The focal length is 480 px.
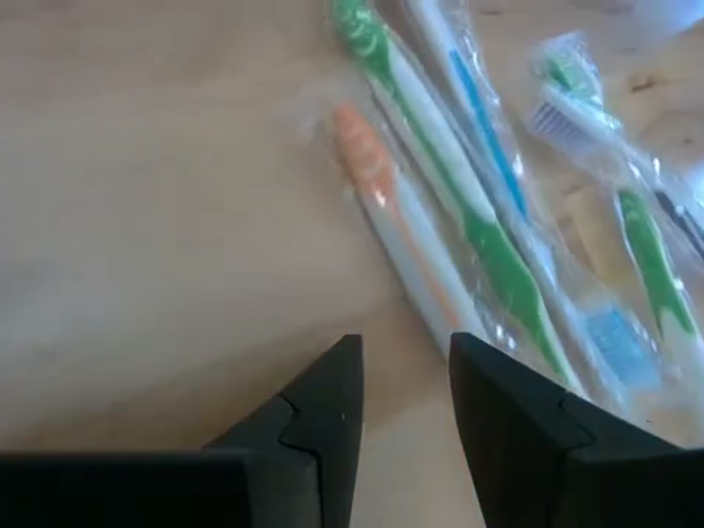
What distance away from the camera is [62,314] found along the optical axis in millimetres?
89

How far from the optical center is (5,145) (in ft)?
0.302

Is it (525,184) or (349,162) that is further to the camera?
(525,184)

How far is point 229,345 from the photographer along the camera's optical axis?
0.103m

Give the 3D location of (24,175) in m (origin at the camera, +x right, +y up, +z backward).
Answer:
(-0.063, 0.017, -0.092)

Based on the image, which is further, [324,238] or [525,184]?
[525,184]

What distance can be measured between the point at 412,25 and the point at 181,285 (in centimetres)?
12.1

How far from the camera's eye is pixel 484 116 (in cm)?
15.8

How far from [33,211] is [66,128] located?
0.064 ft

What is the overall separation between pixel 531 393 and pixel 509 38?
169mm

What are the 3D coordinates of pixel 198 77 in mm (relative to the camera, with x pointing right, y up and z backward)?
(-37, 46, -117)

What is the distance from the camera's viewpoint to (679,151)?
0.249 metres

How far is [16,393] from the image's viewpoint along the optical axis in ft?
0.270

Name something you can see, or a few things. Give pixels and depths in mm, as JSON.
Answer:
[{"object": "wrapped toothbrushes", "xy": [484, 220], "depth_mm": 145}]

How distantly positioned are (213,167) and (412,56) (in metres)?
0.084

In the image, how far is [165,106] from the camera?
11.0 cm

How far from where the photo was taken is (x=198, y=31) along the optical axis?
12.0cm

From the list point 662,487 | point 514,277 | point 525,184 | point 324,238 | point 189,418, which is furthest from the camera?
point 525,184
